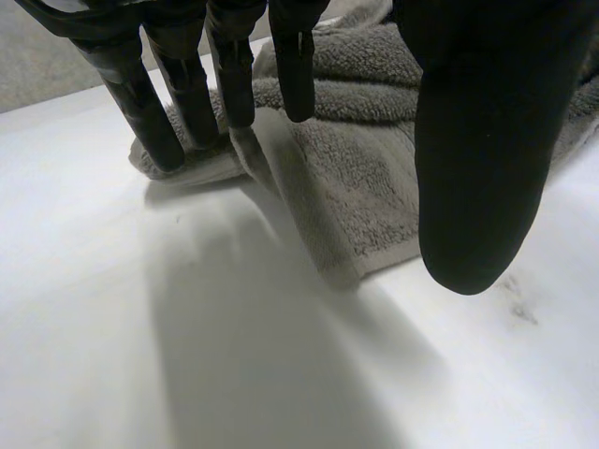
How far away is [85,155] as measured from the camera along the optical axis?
43.7cm

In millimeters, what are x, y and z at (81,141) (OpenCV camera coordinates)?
(-279, -110, 466)

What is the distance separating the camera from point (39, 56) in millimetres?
573

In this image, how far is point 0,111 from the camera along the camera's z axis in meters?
0.585

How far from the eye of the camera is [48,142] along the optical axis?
475 millimetres

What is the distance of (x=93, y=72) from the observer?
60.8 cm

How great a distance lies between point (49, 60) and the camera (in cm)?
58.0

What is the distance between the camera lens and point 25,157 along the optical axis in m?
0.449

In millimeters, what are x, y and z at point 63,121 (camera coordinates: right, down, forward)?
(-341, -153, 524)

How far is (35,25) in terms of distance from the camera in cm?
55.3

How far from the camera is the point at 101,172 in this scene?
40.4cm
